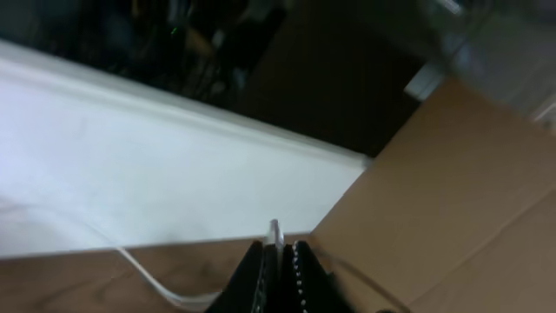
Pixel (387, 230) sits 96.5cm from the camera.
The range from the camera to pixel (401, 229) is 93.4cm.
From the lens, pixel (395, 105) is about 100.7cm away.
